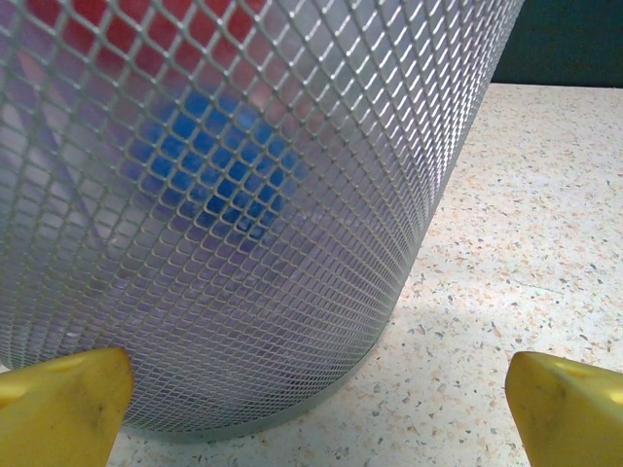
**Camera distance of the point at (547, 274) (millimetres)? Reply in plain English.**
That's 229 mm.

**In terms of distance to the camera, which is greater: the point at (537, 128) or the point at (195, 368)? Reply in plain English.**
The point at (537, 128) is deeper.

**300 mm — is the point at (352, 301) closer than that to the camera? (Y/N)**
Y

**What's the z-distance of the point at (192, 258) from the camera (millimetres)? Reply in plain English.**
Maybe 78 mm.

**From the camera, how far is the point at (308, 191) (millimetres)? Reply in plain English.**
Depth: 78 mm.

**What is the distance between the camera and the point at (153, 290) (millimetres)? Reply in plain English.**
The depth is 81 mm.

